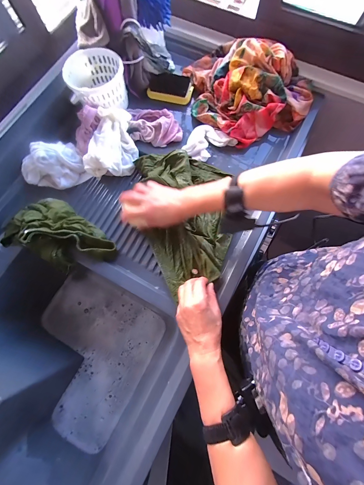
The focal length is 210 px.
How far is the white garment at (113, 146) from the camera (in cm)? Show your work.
Edges: (110, 107), (110, 175)
True size ≈ 16.1 cm
Size in the image = 175 - 107 = 68 px
Distance = focal length * true size / size in the image = 210 * 16.1 / 68 = 49.7 cm
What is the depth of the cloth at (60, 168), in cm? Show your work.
Edges: (22, 175), (91, 175)
True size ≈ 16.4 cm
Size in the image = 91 - 22 = 69 px
Distance = focal length * true size / size in the image = 210 * 16.4 / 69 = 49.9 cm
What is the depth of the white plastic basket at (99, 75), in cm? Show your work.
Edges: (62, 78), (124, 78)
True size ≈ 15.3 cm
Size in the image = 124 - 62 = 62 px
Distance = focal length * true size / size in the image = 210 * 15.3 / 62 = 51.8 cm
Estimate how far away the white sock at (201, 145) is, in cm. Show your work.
Edges: (198, 126), (233, 146)
True size ≈ 10.0 cm
Size in the image = sqrt((233 - 198)^2 + (146 - 126)^2) = 40 px
Distance = focal length * true size / size in the image = 210 * 10.0 / 40 = 52.5 cm
